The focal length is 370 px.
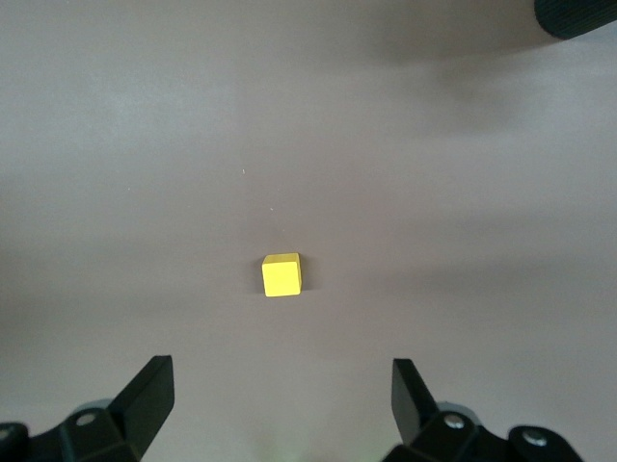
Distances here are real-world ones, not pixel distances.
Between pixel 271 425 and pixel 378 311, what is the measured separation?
0.274m

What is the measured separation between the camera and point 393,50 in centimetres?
49.5

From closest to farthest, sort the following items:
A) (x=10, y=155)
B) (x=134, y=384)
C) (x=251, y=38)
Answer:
(x=134, y=384) → (x=251, y=38) → (x=10, y=155)

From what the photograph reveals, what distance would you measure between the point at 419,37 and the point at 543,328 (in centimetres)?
47.2

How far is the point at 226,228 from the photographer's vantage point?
0.555 metres

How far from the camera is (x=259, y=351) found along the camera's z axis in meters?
0.599

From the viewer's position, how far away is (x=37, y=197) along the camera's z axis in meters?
0.551

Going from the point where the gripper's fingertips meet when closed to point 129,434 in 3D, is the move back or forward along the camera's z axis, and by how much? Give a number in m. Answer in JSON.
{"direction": "back", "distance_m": 0.046}

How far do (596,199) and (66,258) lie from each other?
794 mm

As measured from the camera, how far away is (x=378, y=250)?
556 millimetres

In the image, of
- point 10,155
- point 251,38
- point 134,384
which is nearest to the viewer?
point 134,384

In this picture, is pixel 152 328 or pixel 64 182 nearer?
pixel 64 182

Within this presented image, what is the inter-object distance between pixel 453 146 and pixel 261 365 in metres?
0.445

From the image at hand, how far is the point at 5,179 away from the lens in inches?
21.50

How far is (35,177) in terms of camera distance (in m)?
0.544

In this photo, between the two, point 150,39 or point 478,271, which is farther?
point 478,271

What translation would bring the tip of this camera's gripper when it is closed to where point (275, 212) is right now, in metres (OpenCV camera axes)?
(-0.041, -0.089, 0.384)

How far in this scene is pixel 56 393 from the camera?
626 millimetres

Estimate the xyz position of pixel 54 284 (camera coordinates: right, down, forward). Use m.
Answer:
(-0.403, 0.082, 0.581)

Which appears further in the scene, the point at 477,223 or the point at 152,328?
the point at 152,328

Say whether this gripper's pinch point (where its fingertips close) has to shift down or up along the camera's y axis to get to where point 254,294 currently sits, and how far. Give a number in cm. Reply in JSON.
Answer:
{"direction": "down", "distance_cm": 3.6}

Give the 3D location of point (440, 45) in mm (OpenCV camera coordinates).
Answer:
(172, -249, 492)

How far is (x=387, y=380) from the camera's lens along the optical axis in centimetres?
60.4

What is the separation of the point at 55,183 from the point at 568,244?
763 mm

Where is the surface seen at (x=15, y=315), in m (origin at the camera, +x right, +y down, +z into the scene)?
(-0.475, 0.133, 0.595)

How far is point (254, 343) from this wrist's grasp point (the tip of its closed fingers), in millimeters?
455

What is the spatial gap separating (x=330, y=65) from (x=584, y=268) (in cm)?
47.7
